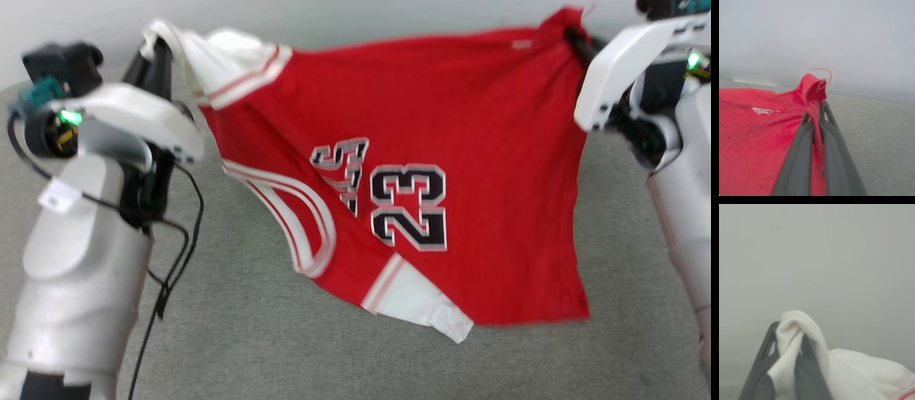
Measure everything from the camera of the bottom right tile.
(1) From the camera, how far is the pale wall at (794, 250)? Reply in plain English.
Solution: Maybe 0.435 meters.
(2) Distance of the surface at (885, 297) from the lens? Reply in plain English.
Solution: Estimated at 0.516 meters.
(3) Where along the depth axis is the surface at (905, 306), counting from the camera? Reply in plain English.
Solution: Roughly 0.537 meters.
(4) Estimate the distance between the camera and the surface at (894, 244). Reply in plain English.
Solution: Somewhere near 0.468 meters.
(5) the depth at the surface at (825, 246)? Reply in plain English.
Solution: It's about 0.442 meters away.
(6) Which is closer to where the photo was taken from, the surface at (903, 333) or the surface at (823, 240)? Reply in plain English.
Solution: Pretty sure it's the surface at (823, 240).
